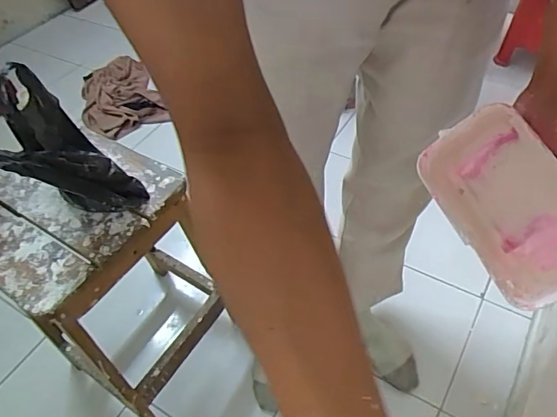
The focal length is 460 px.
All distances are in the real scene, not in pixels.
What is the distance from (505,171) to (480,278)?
73.8 cm

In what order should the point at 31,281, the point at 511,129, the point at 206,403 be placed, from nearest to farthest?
the point at 511,129 → the point at 31,281 → the point at 206,403

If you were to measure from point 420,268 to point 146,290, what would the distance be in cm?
72.8

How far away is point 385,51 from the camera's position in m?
0.598

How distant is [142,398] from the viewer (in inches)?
34.45

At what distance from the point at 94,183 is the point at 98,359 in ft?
0.954

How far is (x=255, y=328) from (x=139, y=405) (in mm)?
726

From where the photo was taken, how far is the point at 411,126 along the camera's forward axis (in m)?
0.627

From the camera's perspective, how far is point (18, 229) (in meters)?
0.719

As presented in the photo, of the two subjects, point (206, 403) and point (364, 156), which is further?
point (206, 403)

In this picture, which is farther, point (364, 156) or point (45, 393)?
point (45, 393)

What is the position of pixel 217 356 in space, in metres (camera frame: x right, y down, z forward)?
(-0.143, 0.348, 1.083)

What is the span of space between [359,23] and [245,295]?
37.6cm

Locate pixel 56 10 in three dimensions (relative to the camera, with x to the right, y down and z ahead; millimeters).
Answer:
(-1121, -1001, 2354)

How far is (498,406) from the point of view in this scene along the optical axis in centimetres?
95.2

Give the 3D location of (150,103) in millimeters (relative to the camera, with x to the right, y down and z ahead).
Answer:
(-484, -399, 1762)

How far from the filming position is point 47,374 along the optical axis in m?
1.138

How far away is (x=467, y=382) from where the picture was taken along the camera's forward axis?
997mm

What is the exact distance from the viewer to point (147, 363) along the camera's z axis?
3.690ft

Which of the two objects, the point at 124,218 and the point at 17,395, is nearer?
the point at 124,218

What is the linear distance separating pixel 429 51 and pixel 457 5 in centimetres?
6.0

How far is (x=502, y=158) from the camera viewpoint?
19.32 inches

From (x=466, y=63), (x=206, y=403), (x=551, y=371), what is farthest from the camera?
(x=206, y=403)
